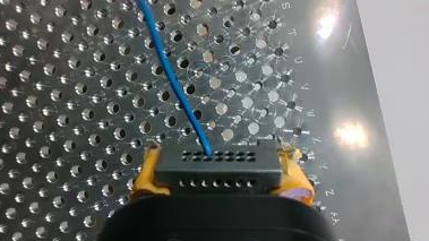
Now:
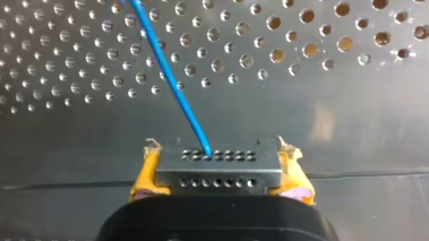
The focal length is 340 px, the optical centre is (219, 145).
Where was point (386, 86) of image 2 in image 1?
out of view
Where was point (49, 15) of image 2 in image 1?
out of view
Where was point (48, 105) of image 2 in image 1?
out of view
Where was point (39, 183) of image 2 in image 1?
out of view
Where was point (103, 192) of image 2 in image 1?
out of view
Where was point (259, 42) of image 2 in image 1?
out of view
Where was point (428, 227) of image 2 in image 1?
out of view
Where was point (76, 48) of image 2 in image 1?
out of view
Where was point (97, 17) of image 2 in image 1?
out of view
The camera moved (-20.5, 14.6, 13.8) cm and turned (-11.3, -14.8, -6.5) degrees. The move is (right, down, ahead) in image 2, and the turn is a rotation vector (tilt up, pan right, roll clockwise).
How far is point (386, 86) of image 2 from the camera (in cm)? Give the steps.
Same point in image 1: out of view, so can't triangulate
Depth ≈ 20.0 cm
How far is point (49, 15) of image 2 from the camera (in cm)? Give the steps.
Same point in image 1: out of view, so can't triangulate
Depth ≈ 26.5 cm
